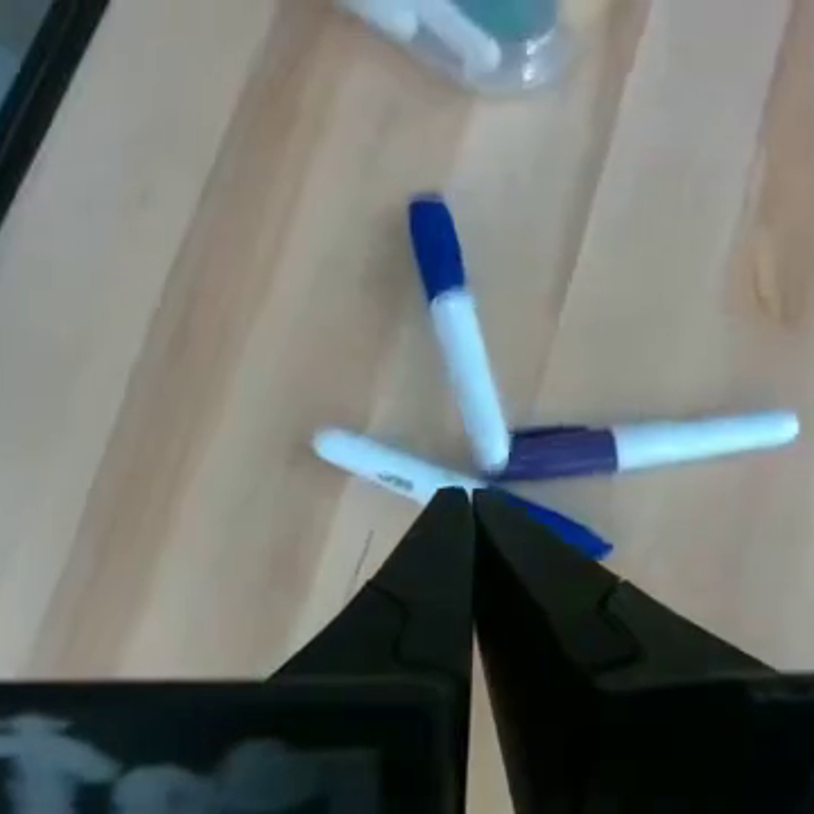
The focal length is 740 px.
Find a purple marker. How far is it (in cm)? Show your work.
Location: (550, 451)
Endpoints: (510, 455), (797, 436)
Span in the image = √((797 - 510)² + (455 - 436)²) = 288 px
Actual span ≈ 8.1 cm
Distance = focal length × actual span / span in the image = 740 × 8.1 / 288 = 20.8 cm
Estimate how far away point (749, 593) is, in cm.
19.8
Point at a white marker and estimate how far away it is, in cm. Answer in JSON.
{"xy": [430, 222], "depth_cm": 22.6}
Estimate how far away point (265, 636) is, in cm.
20.6
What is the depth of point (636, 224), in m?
0.227
